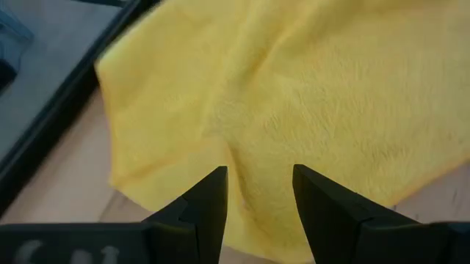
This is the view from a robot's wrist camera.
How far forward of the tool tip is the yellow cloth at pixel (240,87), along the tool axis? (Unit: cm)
about 6.6 cm
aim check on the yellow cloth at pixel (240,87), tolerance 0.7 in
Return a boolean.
false
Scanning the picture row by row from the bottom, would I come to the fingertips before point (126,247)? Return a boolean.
false
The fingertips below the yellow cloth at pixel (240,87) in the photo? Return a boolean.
true
